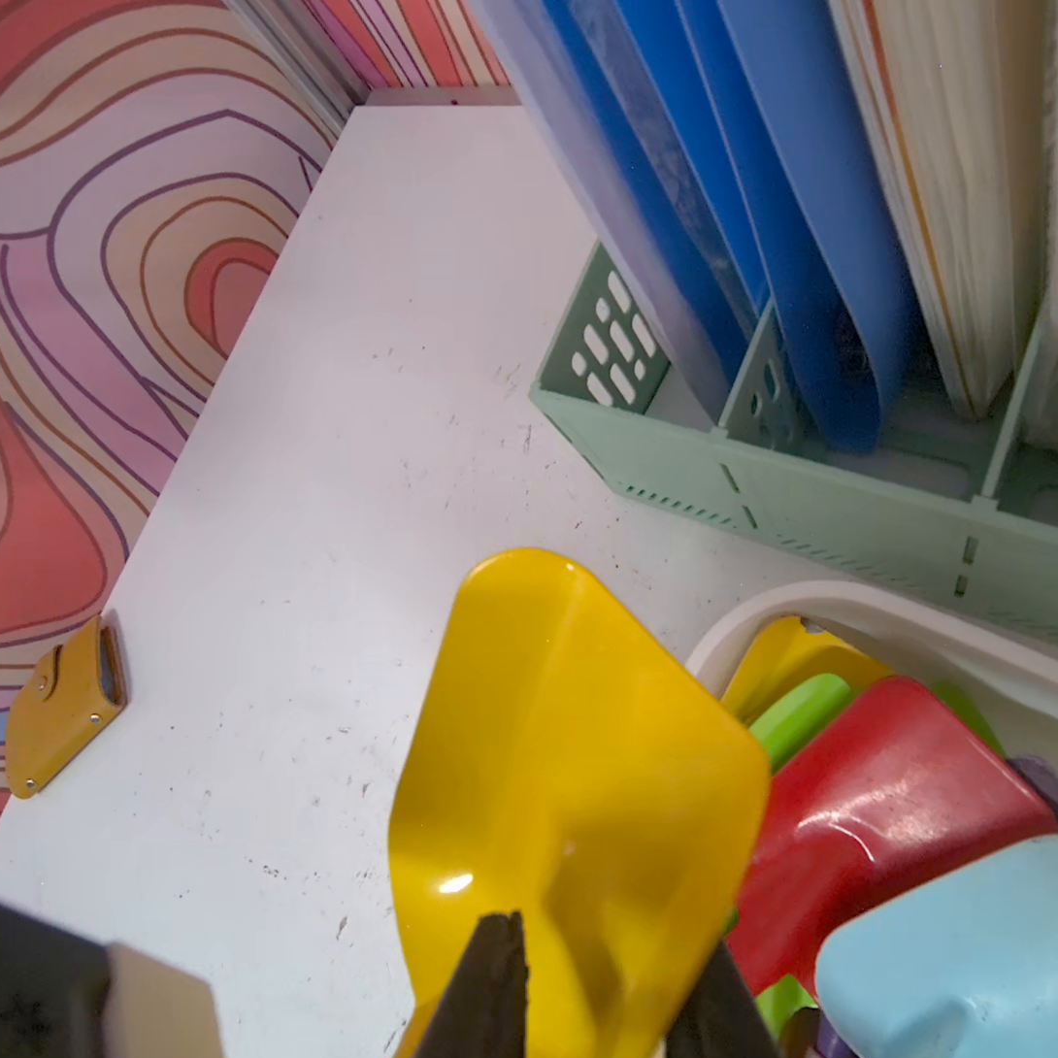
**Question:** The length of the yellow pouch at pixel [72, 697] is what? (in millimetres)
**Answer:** roughly 109 millimetres

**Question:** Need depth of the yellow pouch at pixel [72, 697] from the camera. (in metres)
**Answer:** roughly 0.455 metres

